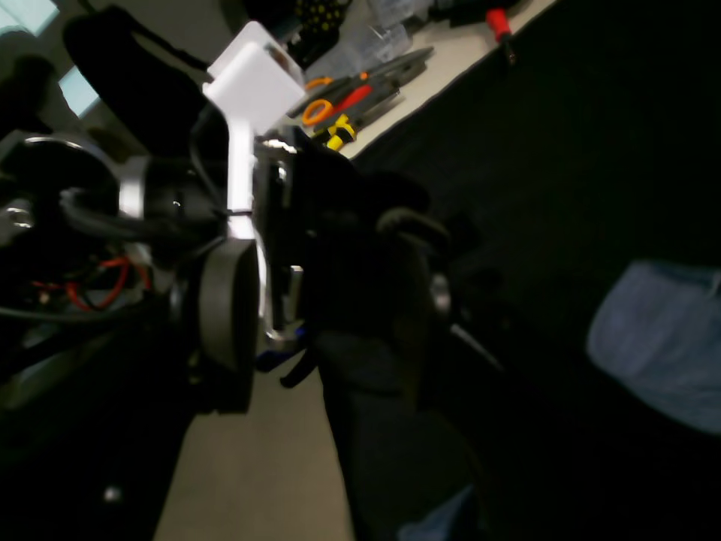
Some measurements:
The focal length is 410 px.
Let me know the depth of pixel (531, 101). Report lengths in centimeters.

Its depth is about 41.6 centimeters.

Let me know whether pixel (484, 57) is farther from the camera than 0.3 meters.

yes

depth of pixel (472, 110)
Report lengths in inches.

About 17.8 inches from the camera.

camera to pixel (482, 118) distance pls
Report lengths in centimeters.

It's roughly 43.6 centimeters from the lens.

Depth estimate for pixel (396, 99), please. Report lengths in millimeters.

524 millimeters.

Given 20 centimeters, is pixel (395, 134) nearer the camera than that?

no

